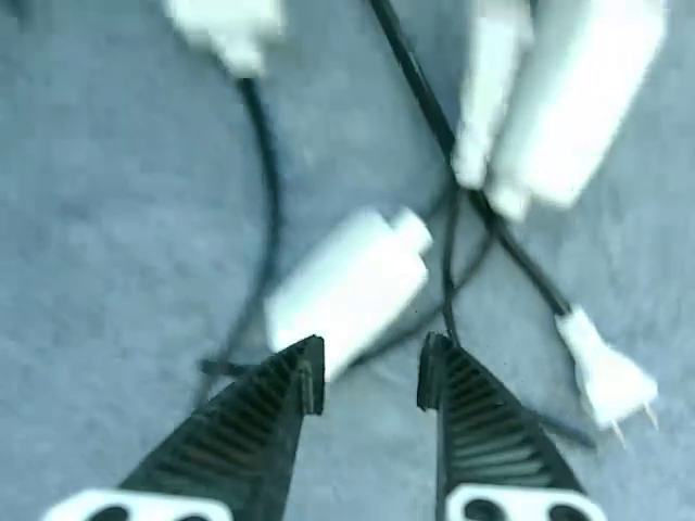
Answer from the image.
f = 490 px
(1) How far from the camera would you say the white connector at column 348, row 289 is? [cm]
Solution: 14.6 centimetres from the camera.
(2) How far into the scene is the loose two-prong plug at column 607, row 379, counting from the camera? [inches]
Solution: I'd say 6.8 inches.
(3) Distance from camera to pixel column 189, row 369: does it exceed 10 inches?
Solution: no
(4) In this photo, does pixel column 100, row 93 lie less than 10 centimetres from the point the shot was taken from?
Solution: no
